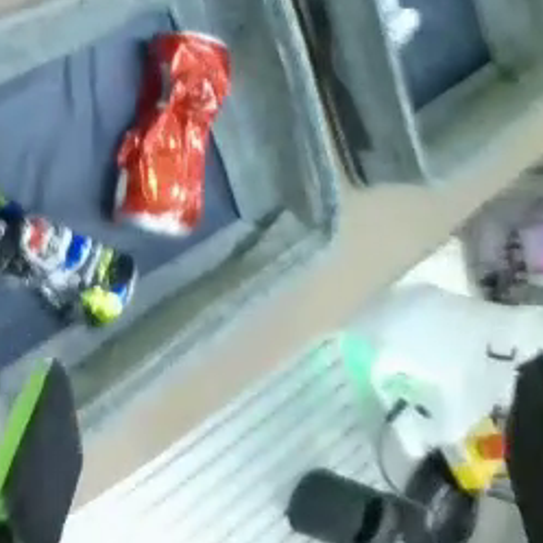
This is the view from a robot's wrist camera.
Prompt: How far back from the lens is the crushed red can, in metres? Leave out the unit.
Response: 0.478

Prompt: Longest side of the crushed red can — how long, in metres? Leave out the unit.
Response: 0.123

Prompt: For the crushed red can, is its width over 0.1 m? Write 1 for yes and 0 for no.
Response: 0

